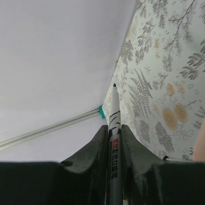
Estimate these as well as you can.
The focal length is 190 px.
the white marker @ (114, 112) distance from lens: 150 mm
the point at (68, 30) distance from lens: 322 mm
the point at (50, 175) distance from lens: 33 mm
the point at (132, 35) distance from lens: 340 mm
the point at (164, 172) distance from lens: 32 mm
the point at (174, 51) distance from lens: 235 mm
